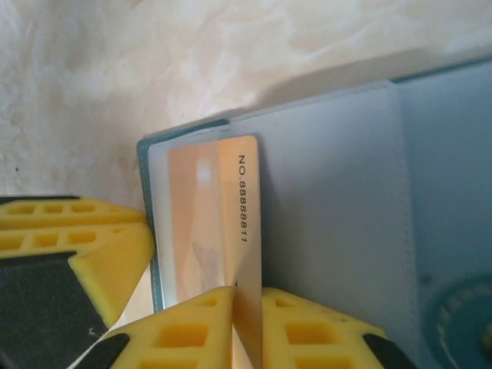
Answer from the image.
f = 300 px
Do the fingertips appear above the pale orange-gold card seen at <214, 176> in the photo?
Nope.

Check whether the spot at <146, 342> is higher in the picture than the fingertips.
Nope.

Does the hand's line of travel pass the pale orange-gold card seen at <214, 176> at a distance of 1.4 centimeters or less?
Nope.

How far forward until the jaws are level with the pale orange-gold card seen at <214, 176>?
Approx. 2.8 centimeters.

